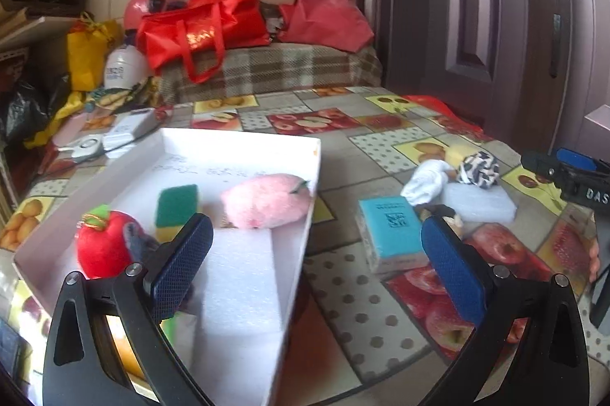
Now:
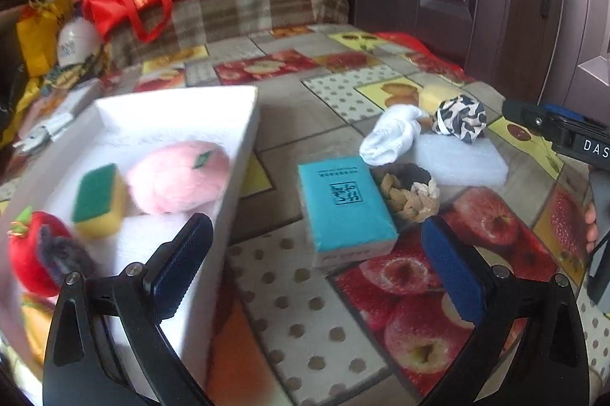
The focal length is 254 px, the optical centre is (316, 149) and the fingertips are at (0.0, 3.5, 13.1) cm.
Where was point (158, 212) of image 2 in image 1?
[248, 226]
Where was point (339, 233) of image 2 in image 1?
[394, 246]
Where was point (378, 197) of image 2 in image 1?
[419, 224]
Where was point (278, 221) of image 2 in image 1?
[342, 241]
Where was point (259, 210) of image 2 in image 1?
[325, 234]
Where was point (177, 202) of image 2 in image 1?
[270, 219]
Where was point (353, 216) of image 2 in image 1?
[403, 235]
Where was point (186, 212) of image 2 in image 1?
[270, 228]
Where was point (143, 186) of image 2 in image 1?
[239, 204]
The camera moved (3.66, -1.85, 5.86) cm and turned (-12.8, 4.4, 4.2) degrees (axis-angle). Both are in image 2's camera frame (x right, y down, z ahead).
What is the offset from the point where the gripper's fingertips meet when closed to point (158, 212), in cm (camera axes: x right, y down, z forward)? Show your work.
Match in image 1: (248, 226)
Lens distortion: too large to triangulate
Depth by eye ≈ 13.6 cm
Right of the camera ≈ -10.1 cm
Down from the camera ≈ 4.0 cm
Offset = (right, down, depth) − fingertips = (-10.1, 4.0, 13.6) − (0.0, 3.5, 13.1) = (-10.1, 0.5, 0.5) cm
Would closing now pinch that exact spot? no
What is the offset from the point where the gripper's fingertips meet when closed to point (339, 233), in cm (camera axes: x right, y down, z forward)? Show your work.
Match in image 1: (394, 246)
Lens distortion: too large to triangulate
Depth by eye ≈ 13.6 cm
Right of the camera ≈ 1.3 cm
Down from the camera ≈ 4.7 cm
Offset = (right, down, depth) − fingertips = (1.3, 4.7, 13.6) − (0.0, 3.5, 13.1) = (1.3, 1.2, 0.5) cm
Would closing now pinch that exact spot? maybe
